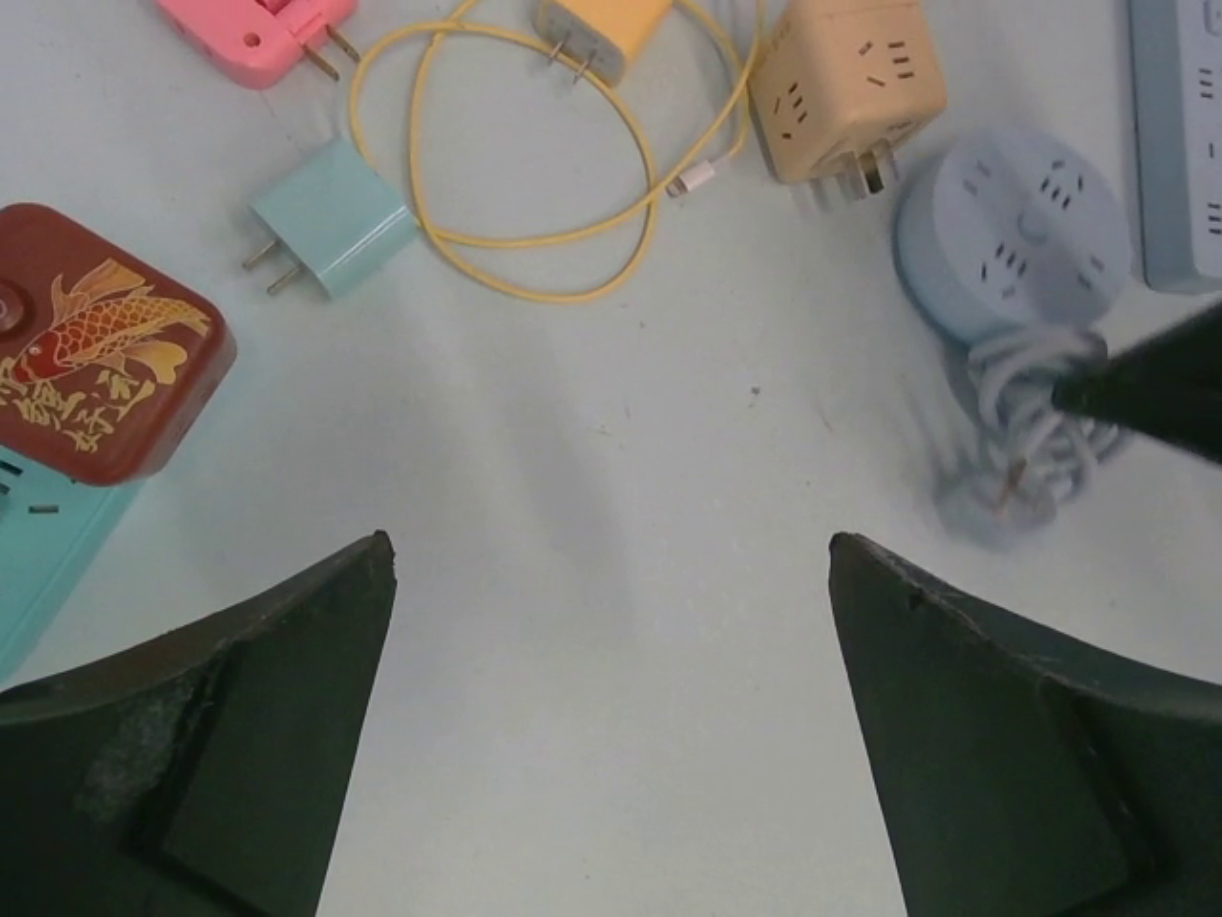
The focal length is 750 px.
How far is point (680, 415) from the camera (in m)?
0.316
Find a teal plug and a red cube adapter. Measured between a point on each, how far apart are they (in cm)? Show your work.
Teal plug: at (333, 214), depth: about 26.6 cm
Red cube adapter: at (256, 39), depth: about 27.6 cm
Gap across the image: about 7.7 cm
Depth gap = 27.6 - 26.6 = 1.0 cm
Total distance = sqrt(gap across the image^2 + depth gap^2) = sqrt(7.7^2 + 1.0^2) = 7.8 cm
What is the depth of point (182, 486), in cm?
26.8
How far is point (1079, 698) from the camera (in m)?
0.069
